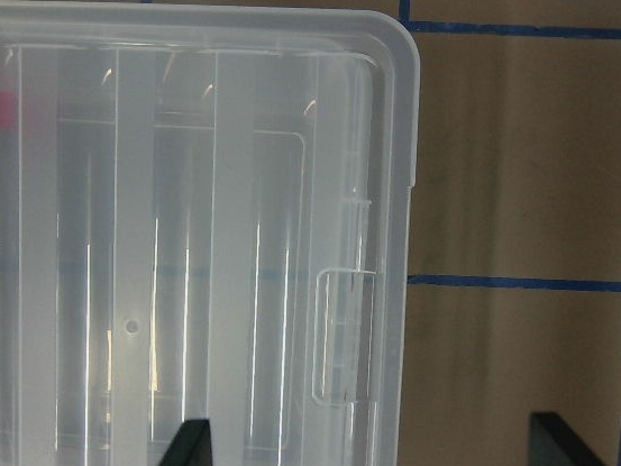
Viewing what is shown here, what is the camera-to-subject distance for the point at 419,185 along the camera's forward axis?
497mm

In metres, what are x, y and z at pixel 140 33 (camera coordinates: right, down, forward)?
(-0.114, -0.135, 0.357)

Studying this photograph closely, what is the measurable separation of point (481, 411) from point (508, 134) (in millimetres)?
271

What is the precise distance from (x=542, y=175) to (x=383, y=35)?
0.255 m

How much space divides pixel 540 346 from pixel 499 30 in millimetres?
304

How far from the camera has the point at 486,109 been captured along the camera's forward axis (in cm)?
49.1

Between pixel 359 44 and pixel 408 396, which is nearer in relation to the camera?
pixel 359 44

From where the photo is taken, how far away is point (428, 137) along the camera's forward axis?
1.621ft

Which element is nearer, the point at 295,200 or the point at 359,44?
the point at 359,44

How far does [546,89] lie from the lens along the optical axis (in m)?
0.487

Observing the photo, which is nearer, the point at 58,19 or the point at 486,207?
the point at 58,19

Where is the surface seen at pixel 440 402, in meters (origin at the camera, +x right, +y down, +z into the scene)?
(0.128, 0.167, 0.508)

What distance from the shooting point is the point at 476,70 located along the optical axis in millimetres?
489

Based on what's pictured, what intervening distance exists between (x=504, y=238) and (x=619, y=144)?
139 millimetres

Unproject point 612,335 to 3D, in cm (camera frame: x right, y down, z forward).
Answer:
(29.4, 9.9, 49.6)

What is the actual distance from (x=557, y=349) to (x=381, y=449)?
253 mm

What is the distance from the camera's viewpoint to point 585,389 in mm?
500

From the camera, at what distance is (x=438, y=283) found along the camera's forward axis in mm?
502

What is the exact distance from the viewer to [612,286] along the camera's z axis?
0.494 meters

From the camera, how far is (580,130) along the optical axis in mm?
488

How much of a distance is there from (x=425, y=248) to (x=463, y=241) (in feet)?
0.122
